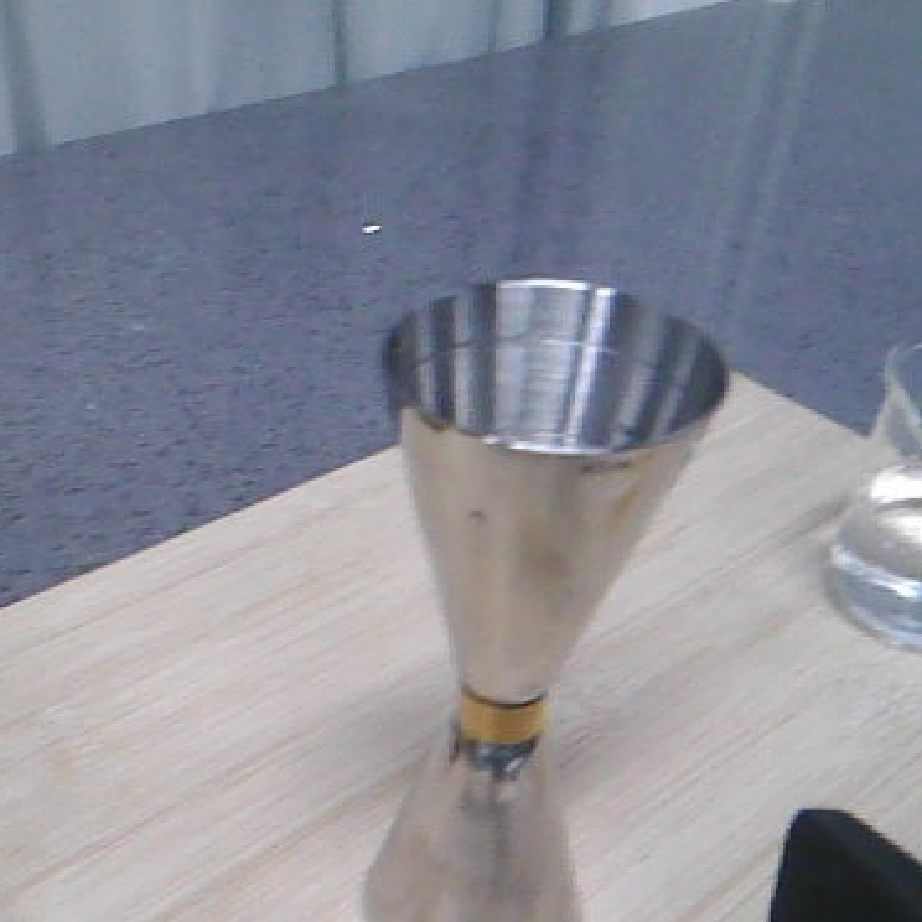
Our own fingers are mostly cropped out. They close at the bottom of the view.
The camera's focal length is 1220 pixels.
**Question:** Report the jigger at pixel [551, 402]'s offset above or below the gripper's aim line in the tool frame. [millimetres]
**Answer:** 25 mm up

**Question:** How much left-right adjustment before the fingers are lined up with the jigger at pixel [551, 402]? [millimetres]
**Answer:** 30 mm right

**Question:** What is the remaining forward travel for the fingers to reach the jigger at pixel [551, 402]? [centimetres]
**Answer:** Roughly 9 cm

